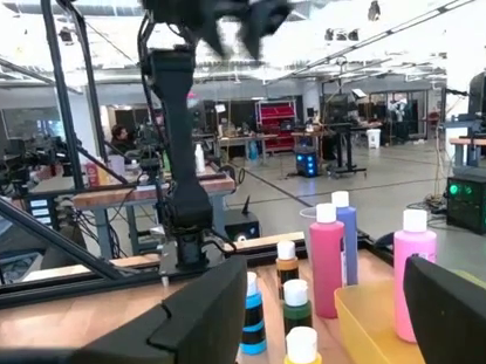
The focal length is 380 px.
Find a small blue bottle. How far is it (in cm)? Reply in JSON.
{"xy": [253, 345], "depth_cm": 47.1}
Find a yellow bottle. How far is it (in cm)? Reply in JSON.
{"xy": [302, 361], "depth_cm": 32.6}
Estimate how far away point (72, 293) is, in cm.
68.3
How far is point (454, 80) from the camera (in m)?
4.75
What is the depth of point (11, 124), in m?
4.48
